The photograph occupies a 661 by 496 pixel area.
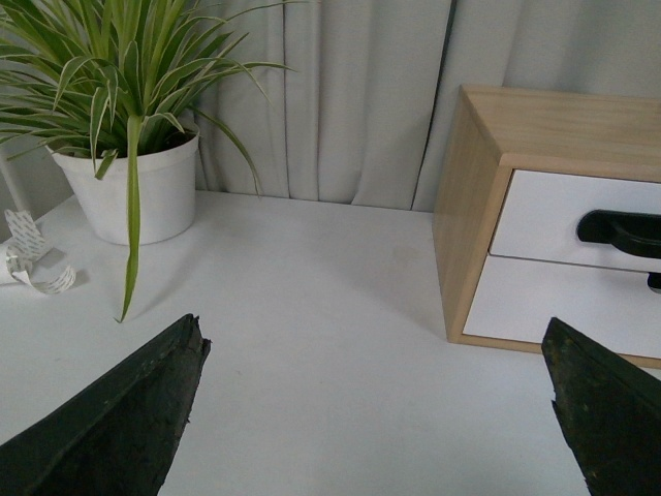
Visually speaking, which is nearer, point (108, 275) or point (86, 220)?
point (108, 275)

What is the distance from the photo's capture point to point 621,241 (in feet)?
1.028

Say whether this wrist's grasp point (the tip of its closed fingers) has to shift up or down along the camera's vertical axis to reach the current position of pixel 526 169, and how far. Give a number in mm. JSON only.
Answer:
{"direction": "up", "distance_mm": 87}

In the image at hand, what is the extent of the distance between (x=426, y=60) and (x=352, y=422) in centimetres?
44.1

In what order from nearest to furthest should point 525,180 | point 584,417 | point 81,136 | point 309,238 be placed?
point 584,417
point 525,180
point 81,136
point 309,238

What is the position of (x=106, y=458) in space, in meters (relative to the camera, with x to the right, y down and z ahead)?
(-0.036, 0.033, 0.066)

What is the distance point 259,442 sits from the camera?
0.334m

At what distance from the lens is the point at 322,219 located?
0.651 metres

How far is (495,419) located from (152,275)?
1.347 ft

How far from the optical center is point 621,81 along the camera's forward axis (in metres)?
0.523

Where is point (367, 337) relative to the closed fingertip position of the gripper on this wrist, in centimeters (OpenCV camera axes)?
(3.0, 6.8, 33.9)

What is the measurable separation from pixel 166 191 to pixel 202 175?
0.562 ft

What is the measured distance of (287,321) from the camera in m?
0.456

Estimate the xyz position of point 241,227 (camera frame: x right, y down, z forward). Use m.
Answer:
(-0.133, -0.039, 0.616)

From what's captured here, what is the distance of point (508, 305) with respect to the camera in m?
0.393

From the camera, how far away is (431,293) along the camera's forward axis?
0.506 metres

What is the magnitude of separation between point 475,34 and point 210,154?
41.9cm

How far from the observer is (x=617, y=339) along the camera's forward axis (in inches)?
15.62

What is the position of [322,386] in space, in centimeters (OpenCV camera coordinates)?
(-0.7, 12.4, 38.5)

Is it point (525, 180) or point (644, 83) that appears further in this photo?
point (644, 83)

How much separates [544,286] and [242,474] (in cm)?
30.3

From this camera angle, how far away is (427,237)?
2.048 ft

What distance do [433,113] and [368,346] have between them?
0.342 meters

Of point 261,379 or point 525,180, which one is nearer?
point 525,180

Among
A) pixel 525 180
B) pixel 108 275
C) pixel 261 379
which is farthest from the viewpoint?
pixel 108 275

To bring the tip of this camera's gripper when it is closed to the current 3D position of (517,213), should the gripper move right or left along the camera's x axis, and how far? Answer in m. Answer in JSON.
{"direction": "right", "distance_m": 0.146}

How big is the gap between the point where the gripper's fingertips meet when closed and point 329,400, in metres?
0.292
